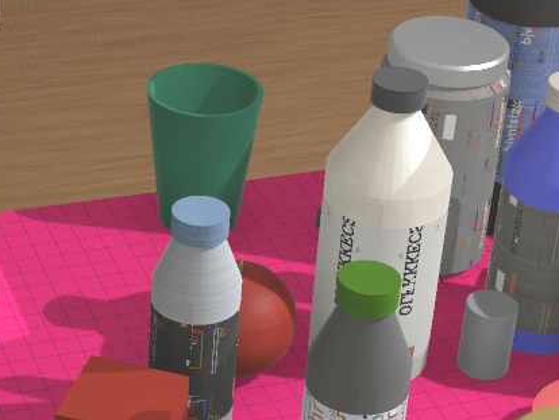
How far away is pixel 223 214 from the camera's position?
925mm

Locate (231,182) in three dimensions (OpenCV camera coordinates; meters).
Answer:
(-0.030, -0.017, 1.142)

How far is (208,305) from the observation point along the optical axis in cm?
93.0

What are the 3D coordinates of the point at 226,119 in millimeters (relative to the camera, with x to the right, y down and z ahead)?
(-33, -55, 1106)

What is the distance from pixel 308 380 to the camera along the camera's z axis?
87.3 cm

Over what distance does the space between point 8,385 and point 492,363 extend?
27.6 centimetres

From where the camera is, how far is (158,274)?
0.94 m

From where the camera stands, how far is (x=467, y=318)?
3.402 feet

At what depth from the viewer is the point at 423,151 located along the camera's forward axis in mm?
976

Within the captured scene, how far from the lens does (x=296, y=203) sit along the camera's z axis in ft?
3.95

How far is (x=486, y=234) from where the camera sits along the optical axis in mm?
1187

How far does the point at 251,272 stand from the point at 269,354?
0.05m
